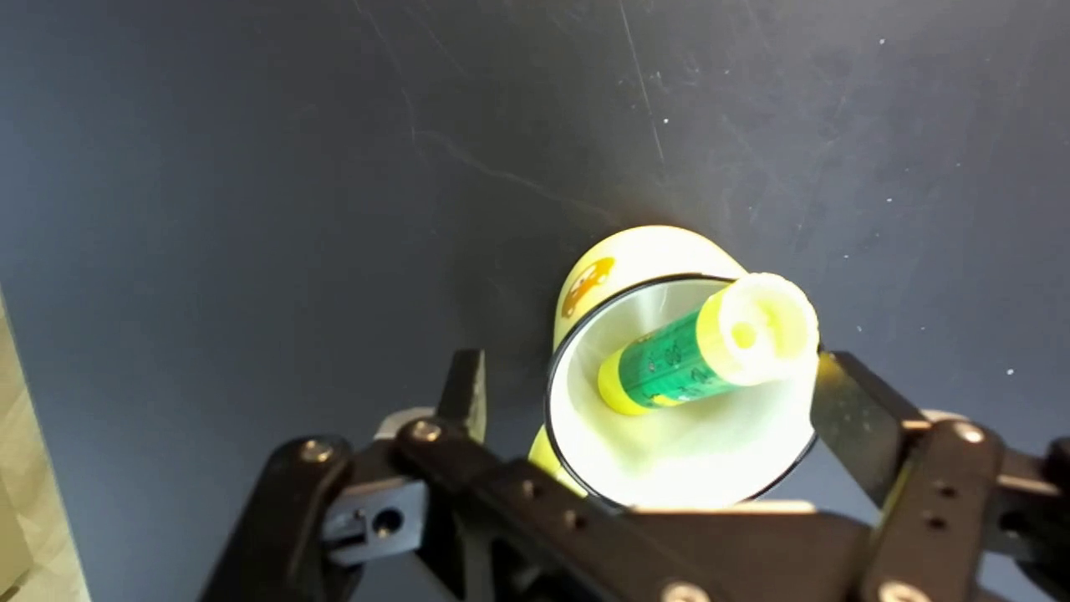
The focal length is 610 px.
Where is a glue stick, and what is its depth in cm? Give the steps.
Position in the image: (741, 344)
Opposite edges: (685, 315), (729, 390)
Apparent span = sqrt((729 - 685)^2 + (390 - 315)^2) = 87 px
Real span: about 2.7 cm
Distance from the camera = focal length * real span / apparent span = 610 * 2.7 / 87 = 18.9 cm
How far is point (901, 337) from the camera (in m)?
0.29
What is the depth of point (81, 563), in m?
0.36
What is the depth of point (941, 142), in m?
0.26
